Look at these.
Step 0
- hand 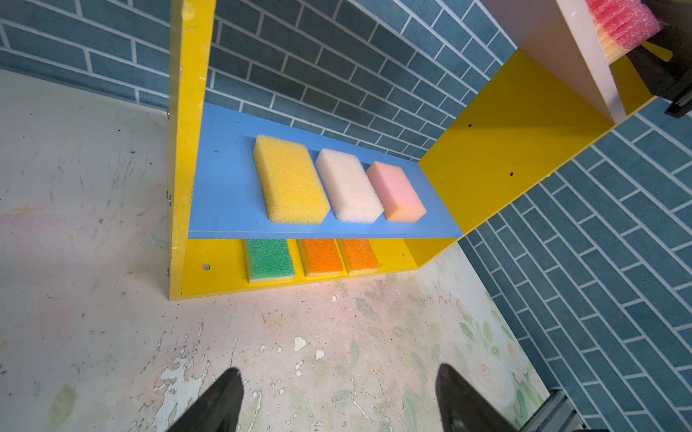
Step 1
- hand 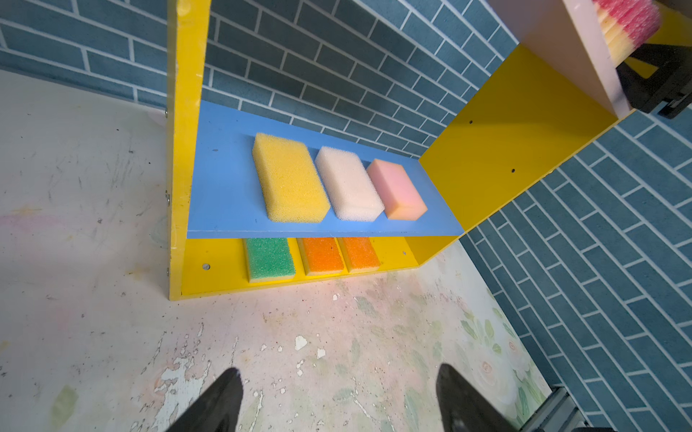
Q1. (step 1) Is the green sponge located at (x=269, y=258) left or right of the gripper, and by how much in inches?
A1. 3.9 to the left

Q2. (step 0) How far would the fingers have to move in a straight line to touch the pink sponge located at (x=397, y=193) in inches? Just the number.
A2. 13.0

